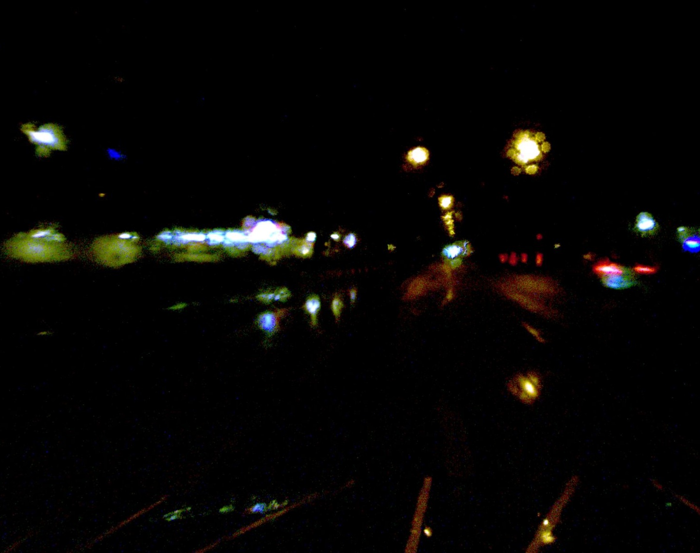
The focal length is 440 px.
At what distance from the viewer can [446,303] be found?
15195mm

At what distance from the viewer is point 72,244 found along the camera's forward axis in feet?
108

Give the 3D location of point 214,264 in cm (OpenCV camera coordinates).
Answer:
(-895, -86, 3214)

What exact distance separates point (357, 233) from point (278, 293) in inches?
841

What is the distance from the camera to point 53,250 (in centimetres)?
3191

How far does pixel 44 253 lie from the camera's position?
31.5 m

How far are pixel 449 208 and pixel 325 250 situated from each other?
108 ft

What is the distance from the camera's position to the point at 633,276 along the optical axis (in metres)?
12.8

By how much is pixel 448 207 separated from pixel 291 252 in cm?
3050

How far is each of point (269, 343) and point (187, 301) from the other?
440 inches

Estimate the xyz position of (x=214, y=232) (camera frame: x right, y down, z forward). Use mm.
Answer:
(-9993, -3409, 35871)

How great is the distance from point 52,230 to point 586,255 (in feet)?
151

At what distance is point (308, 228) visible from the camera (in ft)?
124

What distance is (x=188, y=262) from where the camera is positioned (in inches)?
1497

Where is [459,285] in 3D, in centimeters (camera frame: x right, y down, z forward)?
(636, 50, 2441)

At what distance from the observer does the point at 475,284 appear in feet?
78.8

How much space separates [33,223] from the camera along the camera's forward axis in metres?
31.0
